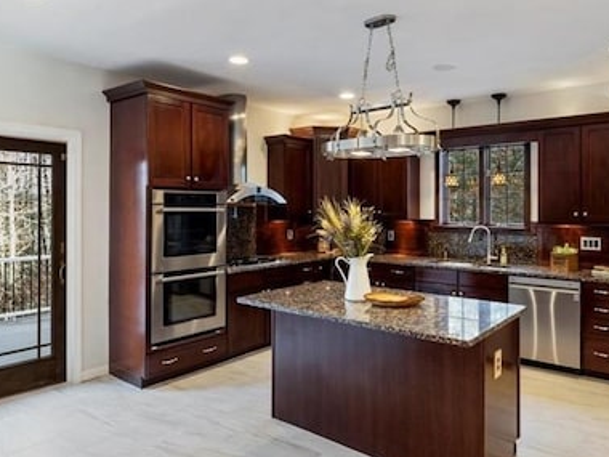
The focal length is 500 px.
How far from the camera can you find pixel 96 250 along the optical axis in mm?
4536

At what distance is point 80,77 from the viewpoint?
436 cm

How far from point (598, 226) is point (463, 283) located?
1387 millimetres

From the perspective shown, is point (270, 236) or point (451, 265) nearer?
point (451, 265)

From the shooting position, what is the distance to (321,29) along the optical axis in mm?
3469

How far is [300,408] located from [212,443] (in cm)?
61

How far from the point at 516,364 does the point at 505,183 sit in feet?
8.95

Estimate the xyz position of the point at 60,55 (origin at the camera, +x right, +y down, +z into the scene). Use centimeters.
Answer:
(-196, -139, 411)

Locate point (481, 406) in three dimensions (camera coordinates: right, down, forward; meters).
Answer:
(0.91, 0.92, 2.57)

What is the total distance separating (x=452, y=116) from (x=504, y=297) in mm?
2257

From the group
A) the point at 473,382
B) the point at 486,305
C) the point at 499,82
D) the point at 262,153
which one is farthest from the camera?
the point at 262,153

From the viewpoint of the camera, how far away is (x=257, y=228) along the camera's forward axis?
6.04 m

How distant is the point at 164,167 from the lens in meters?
4.28

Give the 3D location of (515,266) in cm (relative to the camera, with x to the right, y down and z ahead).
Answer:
(208, 38, 489)

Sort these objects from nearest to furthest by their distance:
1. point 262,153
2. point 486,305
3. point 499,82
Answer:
1. point 486,305
2. point 499,82
3. point 262,153

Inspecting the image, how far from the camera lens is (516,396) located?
10.0ft

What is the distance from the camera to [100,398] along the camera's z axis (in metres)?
4.06

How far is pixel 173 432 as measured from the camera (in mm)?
3436

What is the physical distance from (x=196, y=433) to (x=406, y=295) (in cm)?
168

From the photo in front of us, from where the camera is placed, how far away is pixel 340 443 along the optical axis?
3.20 m

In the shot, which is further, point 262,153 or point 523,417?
point 262,153

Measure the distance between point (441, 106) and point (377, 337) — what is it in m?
3.79

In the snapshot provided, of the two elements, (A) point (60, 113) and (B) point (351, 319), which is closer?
(B) point (351, 319)
